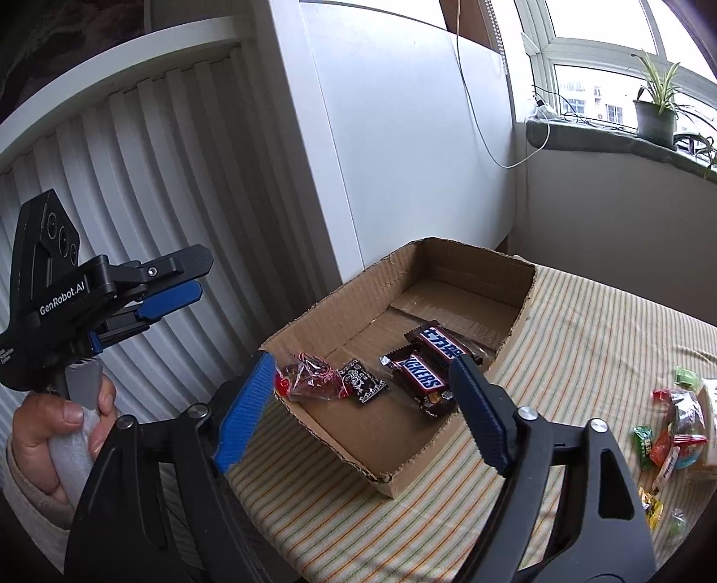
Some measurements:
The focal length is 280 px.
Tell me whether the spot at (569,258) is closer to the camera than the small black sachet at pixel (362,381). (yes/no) No.
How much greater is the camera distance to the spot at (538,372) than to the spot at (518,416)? Behind the spot at (518,416), at a greater camera distance, sits the spot at (538,372), by 14.8 cm.
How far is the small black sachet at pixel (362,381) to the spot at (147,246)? Straight-line distance, the small black sachet at pixel (362,381) to the spot at (147,246): 29.6 cm.
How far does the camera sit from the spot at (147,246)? The distance between the lens and the spot at (147,246) is 26.3 cm.
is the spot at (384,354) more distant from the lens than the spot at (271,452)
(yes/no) Yes.
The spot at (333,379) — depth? Relative to the camera, the spot at (333,379) sits at a depth of 23.8 cm.
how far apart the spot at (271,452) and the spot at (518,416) The 3D distance between the spot at (271,452) and the spot at (518,416) comes to 22.1 cm.
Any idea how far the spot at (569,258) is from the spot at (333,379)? Taking depth into account, the spot at (569,258) and the spot at (333,379) are 76.8 cm apart.
